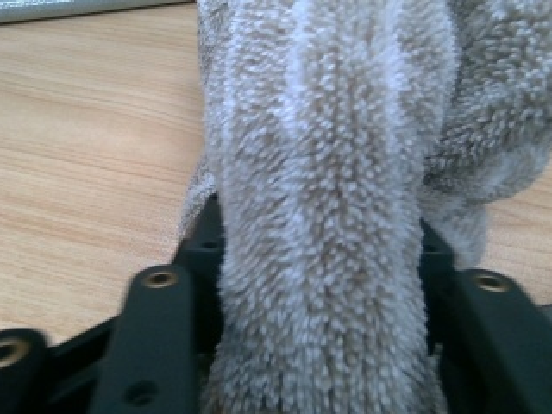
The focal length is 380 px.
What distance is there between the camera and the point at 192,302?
6.4 centimetres

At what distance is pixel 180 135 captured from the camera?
0.446ft

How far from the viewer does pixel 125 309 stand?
61 mm

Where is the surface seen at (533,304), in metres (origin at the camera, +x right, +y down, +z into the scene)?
(0.044, 0.017, 0.064)

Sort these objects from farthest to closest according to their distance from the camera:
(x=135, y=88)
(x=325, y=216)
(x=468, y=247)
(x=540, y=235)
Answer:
(x=135, y=88), (x=540, y=235), (x=468, y=247), (x=325, y=216)

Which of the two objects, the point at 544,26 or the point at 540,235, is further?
the point at 540,235

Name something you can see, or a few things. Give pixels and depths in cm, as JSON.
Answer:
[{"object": "beige towel", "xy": [338, 171], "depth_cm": 6.1}]

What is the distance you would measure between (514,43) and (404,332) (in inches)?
2.28

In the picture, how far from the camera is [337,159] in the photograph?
0.201ft

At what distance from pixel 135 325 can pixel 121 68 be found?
12.9 cm

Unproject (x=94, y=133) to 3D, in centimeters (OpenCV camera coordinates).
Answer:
(-6.6, -2.7, 13.5)

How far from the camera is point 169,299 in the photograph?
0.064 meters

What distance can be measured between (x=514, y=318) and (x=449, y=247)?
0.058 ft

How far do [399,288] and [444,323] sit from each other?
17 mm

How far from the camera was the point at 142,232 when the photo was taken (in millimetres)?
115

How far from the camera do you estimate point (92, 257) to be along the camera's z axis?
0.110 meters

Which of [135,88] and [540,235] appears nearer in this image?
[540,235]

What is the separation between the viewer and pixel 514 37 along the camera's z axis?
0.234ft
